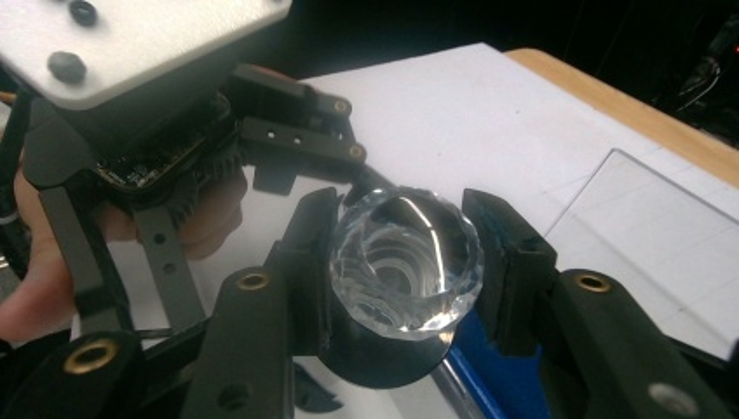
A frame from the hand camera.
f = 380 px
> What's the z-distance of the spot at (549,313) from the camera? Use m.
Around 0.073 metres
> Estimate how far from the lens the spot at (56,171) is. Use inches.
Around 4.4 inches
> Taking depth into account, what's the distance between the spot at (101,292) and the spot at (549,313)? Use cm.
Around 11.5 centimetres
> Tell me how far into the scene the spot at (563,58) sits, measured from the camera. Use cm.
Around 130.2 centimetres
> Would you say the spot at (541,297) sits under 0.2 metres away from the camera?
Yes
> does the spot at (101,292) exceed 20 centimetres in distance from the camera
No
